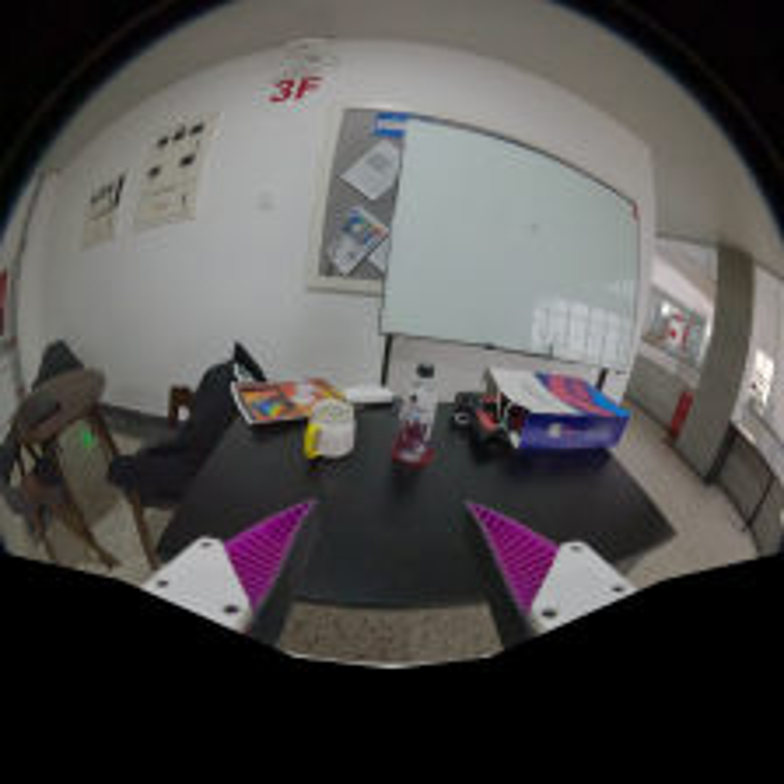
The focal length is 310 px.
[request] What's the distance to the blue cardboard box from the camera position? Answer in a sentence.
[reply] The depth is 68.2 cm.
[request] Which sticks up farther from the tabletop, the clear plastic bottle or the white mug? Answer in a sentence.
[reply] The clear plastic bottle is taller.
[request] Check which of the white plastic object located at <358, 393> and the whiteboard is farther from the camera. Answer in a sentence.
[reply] The whiteboard is more distant.
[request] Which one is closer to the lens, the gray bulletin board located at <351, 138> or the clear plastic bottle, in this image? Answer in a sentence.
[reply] Pretty sure it's the clear plastic bottle.
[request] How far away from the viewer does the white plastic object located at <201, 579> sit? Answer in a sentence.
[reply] I'd estimate 6.9 cm.
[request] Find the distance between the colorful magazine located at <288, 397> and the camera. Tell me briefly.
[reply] Maybe 76.4 cm.
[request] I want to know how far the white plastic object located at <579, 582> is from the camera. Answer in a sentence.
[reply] Its depth is about 7.0 cm.
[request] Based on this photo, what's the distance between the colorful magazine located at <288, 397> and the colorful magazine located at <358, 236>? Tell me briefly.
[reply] Somewhere around 93.1 cm.
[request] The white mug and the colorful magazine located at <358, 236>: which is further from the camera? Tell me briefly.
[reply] The colorful magazine, by depth.
